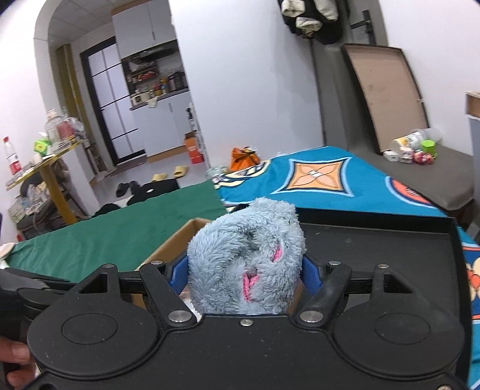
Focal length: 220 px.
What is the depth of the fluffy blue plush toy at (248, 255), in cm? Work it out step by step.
Actual span ≈ 6.1 cm
Edge pixels: (187, 258), (304, 254)
Span in pixels = sqrt((304 - 187)^2 + (258 - 254)^2) = 117 px
Distance from the camera = focal length * actual span / span in pixels = 220 * 6.1 / 117 = 11.5 cm
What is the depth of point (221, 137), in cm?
152.4
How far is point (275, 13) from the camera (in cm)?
114.2
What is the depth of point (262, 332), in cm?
5.1
